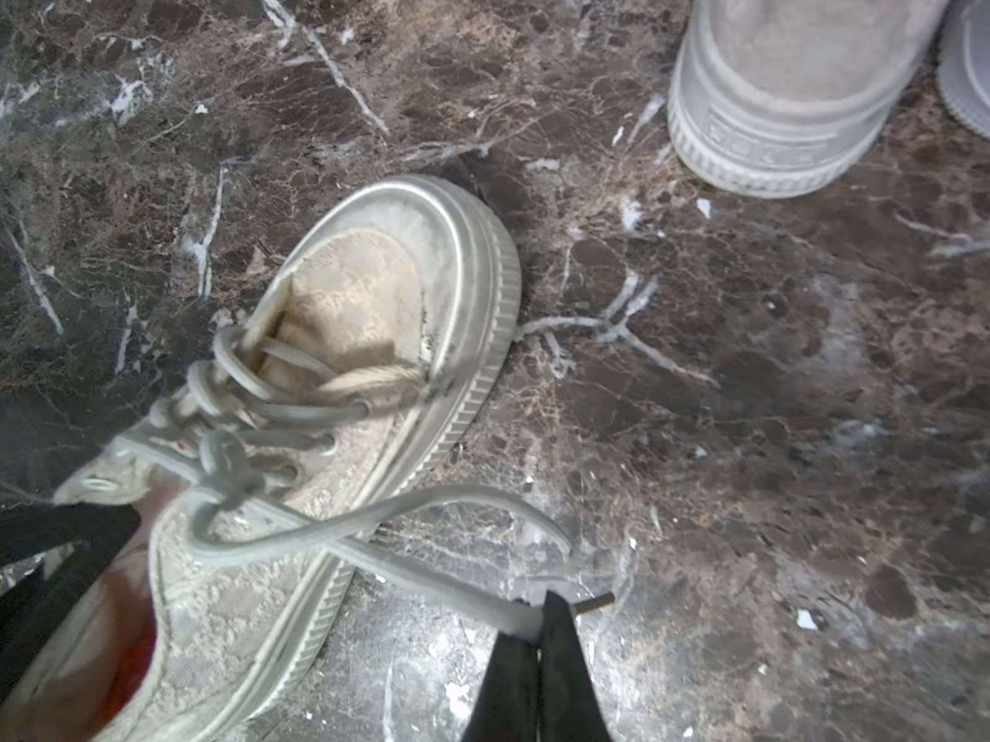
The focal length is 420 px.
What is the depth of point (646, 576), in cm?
17.2
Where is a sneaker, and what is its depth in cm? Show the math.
Location: (335, 393)
Edges: (161, 399), (348, 581)
Apparent span = sqrt((348 - 161)^2 + (581 - 399)^2) = 261 px
Real span ≈ 9.3 cm
Distance = focal length * real span / apparent span = 420 * 9.3 / 261 = 15.0 cm
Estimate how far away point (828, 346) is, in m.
0.164
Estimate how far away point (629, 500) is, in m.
0.176
